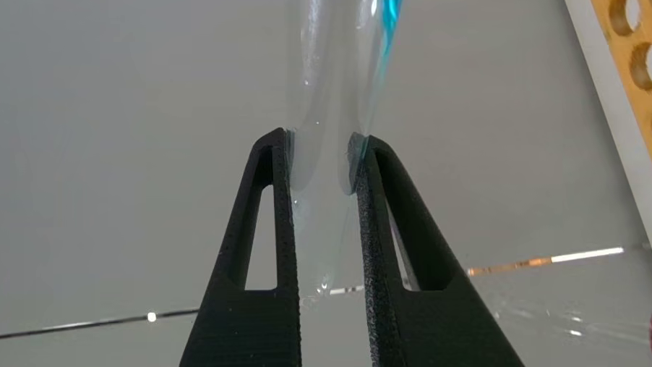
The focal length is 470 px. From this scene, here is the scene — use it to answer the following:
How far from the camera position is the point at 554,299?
413mm

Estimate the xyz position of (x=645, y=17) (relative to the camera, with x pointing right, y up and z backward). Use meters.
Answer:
(0.142, 0.074, -0.219)

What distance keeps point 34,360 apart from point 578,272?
0.50m

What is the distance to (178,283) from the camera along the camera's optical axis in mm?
433

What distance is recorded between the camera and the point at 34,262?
1.429 feet

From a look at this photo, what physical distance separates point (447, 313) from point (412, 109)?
1.277 feet

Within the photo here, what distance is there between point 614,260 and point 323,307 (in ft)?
0.81

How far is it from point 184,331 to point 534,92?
394mm

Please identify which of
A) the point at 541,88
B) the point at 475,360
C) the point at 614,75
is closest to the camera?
the point at 475,360

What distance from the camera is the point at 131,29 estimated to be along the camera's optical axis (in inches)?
18.34

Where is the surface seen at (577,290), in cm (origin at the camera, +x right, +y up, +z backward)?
(20.8, -8.9, -41.3)

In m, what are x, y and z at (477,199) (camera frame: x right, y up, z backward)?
(0.134, -0.014, -0.435)

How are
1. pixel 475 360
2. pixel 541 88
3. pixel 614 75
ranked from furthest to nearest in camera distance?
pixel 541 88 > pixel 614 75 > pixel 475 360

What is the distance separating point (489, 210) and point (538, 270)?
6.3 cm

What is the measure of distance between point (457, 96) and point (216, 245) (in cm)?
26.8

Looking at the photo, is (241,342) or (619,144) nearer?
(241,342)

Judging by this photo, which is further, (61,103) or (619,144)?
(61,103)

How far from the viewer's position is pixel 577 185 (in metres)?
0.43

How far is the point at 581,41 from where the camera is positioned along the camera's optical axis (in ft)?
1.43

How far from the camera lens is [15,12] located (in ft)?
1.54

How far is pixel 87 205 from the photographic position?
0.44 metres

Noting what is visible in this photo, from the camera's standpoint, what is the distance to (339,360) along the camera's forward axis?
42.0 centimetres

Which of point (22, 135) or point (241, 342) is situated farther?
point (22, 135)
